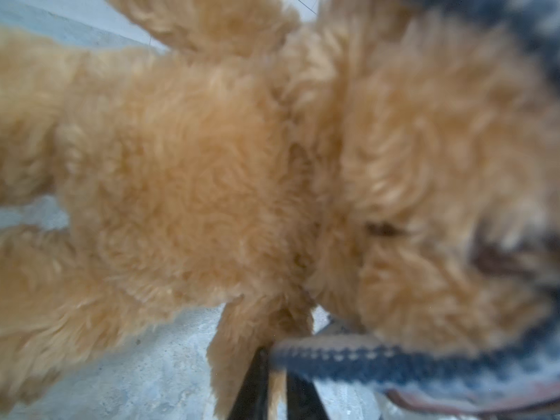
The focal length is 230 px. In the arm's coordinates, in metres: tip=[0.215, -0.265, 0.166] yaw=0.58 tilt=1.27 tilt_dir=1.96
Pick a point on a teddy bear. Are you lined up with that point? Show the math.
Teddy bear: at (191, 156)
Spot straight below the gripper: (171, 412)
Offset right in the picture ≈ -0.054 m, after correcting for the viewing angle (in raw pixels, the point is right of the landing spot)
Offset up in the picture ≈ 0.036 m
Picture right, in the arm's axes = (cos(yaw), sin(yaw)) = (cos(0.58), sin(0.58)) = (0.836, 0.548)
Picture up, in the arm's axes = (-sin(yaw), cos(yaw)) = (-0.548, 0.836)
Move = offset right · picture right + offset up · picture up = -0.054 · (0.836, 0.548) + 0.036 · (-0.548, 0.836) = (-0.065, 0.001) m
Goal = tip + move = (0.215, -0.265) + (-0.065, 0.001) = (0.150, -0.264) m
Length of the move = √((-0.065)² + 0.001²) = 0.065 m
Lined up (within 0.02 m)? 0.065 ≥ 0.02, so no
